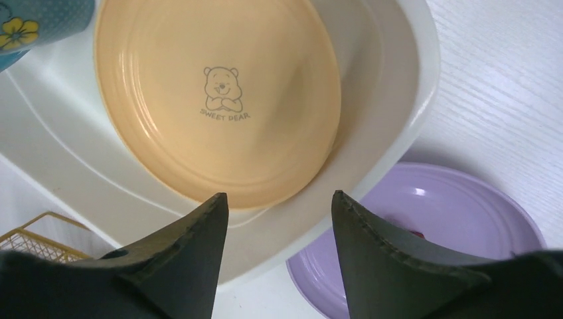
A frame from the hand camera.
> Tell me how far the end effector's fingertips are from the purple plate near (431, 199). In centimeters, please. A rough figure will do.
15cm
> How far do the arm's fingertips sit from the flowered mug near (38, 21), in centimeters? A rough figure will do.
20cm
